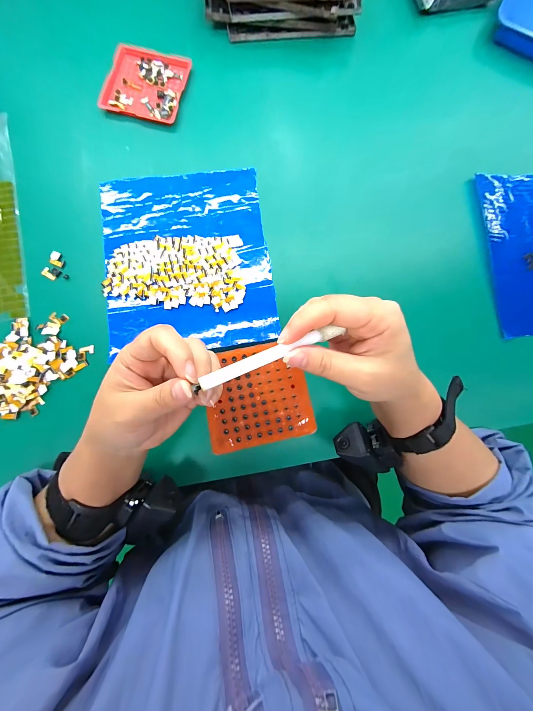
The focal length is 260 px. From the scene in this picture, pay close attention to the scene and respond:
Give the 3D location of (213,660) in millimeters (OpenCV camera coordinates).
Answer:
(-33, 189, 162)

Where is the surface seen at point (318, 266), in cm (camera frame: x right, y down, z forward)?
(6.7, -11.4, 33.5)

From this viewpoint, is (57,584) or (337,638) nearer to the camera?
(337,638)

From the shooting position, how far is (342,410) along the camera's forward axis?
29.7 centimetres

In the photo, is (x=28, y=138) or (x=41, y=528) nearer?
(x=41, y=528)

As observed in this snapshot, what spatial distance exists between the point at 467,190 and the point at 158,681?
22.25 inches

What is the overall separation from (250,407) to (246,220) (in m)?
0.238

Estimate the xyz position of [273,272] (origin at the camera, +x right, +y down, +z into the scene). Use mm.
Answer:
(9, -103, 322)

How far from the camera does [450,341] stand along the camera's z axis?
0.356 meters

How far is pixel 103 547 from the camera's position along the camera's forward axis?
22.1 centimetres

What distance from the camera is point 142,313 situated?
30.6 centimetres

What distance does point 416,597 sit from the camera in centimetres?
17.8

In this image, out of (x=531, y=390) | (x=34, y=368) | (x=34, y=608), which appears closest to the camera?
(x=34, y=608)

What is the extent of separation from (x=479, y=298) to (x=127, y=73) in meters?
0.548

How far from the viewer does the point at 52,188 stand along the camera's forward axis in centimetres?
32.7

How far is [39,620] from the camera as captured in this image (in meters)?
0.190

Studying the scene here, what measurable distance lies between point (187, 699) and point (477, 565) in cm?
21.1

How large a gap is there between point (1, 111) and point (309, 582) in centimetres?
62.9

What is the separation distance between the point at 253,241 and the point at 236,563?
32.8 cm

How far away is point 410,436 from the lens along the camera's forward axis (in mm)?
224

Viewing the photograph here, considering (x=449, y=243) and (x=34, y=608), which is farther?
(x=449, y=243)

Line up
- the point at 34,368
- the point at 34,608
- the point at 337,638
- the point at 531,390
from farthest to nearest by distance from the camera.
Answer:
the point at 531,390
the point at 34,368
the point at 34,608
the point at 337,638

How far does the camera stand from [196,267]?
313 millimetres
